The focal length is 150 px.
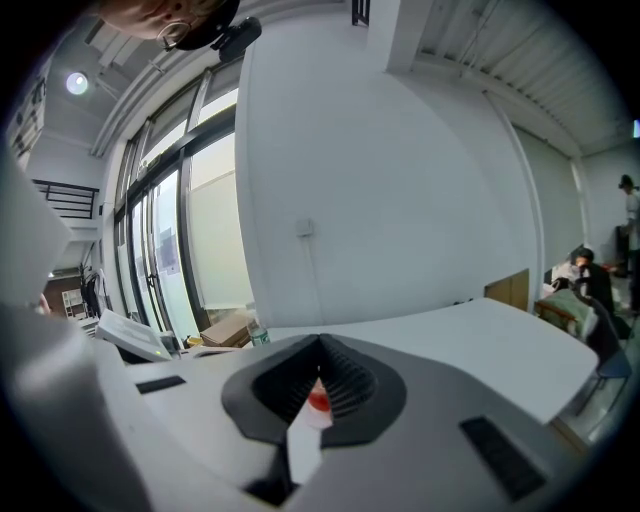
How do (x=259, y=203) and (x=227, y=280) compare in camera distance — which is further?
(x=227, y=280)

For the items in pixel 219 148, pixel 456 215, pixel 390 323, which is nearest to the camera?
pixel 390 323

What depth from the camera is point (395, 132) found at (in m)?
0.678

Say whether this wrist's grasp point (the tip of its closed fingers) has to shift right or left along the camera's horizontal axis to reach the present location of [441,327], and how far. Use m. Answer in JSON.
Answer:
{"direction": "right", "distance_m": 0.464}

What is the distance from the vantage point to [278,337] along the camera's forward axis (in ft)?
2.157

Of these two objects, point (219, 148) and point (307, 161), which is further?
point (219, 148)

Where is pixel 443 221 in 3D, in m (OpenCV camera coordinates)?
(0.668, -0.194, 0.685)

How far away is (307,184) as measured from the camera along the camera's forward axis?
2.473 ft

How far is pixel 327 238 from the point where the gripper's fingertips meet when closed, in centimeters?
67.5

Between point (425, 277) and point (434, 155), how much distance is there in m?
0.714

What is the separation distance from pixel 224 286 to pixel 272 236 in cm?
80.0

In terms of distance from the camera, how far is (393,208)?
0.715 metres

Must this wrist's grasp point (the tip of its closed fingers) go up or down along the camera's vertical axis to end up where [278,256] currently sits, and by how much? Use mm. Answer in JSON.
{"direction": "up", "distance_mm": 55}

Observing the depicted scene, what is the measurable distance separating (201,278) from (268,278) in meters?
0.960

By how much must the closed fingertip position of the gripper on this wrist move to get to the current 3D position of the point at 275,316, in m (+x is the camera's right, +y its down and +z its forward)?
(-0.261, 0.296, 0.723)

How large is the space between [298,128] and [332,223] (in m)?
0.622

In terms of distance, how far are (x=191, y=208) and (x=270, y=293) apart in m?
1.285

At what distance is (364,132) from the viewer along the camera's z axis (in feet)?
2.289

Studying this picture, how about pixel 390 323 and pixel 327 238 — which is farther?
pixel 327 238

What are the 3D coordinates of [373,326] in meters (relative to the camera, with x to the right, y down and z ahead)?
(0.229, 0.307, 0.612)

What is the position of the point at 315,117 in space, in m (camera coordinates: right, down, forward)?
(-0.035, -0.837, 0.717)

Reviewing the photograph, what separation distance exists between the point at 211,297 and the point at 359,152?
1.650m

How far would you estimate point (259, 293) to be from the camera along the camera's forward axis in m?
0.804

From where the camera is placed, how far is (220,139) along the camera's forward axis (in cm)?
113.3

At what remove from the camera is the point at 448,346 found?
348 mm

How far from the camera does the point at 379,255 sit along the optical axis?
0.739m

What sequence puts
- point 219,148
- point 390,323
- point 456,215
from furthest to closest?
point 219,148
point 456,215
point 390,323
